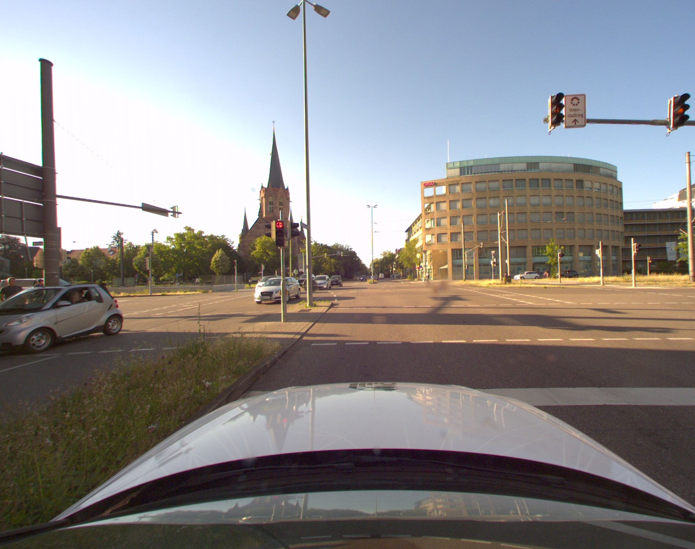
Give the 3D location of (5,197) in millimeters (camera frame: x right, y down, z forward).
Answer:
(-14051, -3159, 13168)

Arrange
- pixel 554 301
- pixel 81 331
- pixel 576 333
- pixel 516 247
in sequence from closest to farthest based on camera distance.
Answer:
pixel 576 333
pixel 81 331
pixel 554 301
pixel 516 247

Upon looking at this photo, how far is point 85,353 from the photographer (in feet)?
22.4

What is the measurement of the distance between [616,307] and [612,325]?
15.8 ft

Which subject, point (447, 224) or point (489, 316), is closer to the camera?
point (489, 316)

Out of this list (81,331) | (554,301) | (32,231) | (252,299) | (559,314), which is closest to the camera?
(81,331)

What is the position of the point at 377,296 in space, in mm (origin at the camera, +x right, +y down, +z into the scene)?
(1992, 1352, 18309)

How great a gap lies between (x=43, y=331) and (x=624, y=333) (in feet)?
44.4

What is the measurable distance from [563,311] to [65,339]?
14864mm

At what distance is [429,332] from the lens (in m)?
6.99

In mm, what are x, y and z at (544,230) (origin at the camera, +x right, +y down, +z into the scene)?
(41592, -9080, 58127)

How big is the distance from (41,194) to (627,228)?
104574 millimetres

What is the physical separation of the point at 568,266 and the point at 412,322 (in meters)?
67.9

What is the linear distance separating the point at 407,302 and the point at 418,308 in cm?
237

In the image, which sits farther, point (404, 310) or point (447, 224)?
point (447, 224)

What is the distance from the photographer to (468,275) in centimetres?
6146

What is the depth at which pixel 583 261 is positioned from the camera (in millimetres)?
60247

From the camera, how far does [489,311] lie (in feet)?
34.1

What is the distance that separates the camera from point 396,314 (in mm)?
10199

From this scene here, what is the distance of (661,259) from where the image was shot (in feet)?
228

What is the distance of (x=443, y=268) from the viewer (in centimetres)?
7358

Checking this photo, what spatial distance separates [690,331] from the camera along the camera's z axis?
20.7ft

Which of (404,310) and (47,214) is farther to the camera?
(47,214)
